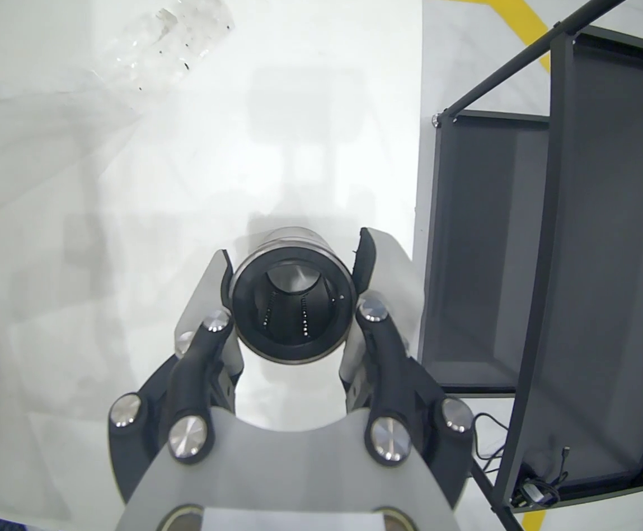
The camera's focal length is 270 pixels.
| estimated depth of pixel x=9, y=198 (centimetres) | 14.7 |
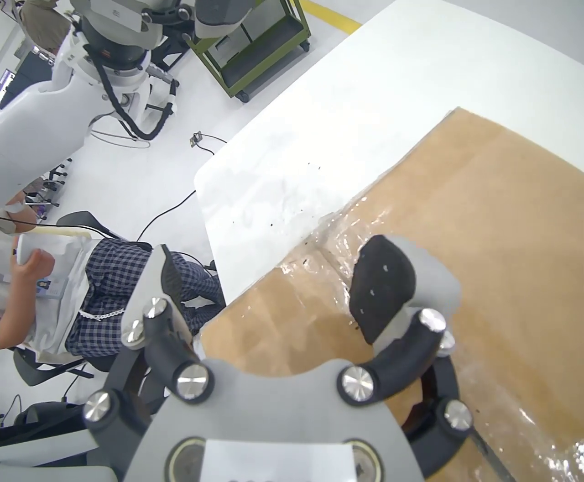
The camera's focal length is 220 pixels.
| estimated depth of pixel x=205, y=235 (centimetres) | 127.6 |
